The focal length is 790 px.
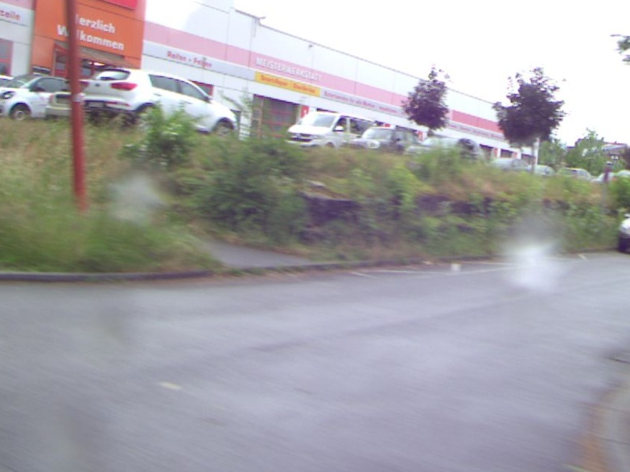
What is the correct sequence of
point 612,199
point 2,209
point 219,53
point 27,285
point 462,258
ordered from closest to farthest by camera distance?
point 27,285 < point 2,209 < point 462,258 < point 612,199 < point 219,53

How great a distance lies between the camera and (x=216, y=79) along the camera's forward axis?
38664mm

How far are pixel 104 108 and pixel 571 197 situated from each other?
557 inches

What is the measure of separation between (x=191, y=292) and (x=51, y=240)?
5.66 ft

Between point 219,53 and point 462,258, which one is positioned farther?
point 219,53

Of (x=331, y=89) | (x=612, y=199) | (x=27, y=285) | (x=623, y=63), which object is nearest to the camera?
(x=27, y=285)

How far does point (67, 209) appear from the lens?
11340 mm

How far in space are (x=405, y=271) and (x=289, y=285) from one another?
139 inches

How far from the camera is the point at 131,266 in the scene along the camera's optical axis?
943 cm

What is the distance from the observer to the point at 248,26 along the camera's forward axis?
40118 mm

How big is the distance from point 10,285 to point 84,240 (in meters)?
1.21

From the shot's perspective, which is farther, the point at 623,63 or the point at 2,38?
the point at 2,38

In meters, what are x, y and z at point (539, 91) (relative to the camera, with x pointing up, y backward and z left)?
(5.28, -29.31, -8.54)

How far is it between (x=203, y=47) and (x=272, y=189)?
2528 cm

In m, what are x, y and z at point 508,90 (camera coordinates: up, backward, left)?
(5.46, -30.17, -7.56)

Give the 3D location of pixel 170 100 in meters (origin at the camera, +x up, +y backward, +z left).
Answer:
(3.23, -19.89, 3.53)

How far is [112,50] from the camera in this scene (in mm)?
33452

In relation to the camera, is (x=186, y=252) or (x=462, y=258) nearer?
(x=186, y=252)

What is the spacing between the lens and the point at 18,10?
30.1 meters

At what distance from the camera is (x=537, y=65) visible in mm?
29931

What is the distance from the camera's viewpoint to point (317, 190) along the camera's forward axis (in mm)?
14610

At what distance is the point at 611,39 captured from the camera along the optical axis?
1267 cm

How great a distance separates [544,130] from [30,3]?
19.9 metres
